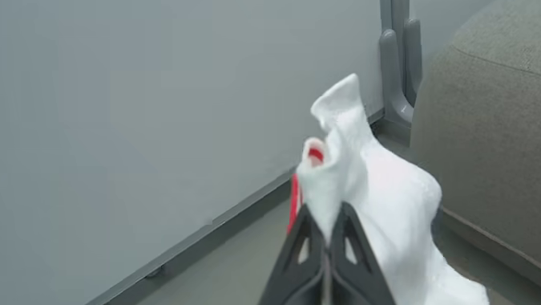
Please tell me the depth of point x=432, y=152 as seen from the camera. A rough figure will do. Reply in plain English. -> 0.49m.
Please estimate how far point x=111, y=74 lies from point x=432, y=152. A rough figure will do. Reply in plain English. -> It comes to 0.41m.
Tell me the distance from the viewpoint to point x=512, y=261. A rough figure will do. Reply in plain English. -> Somewhere near 0.46m.
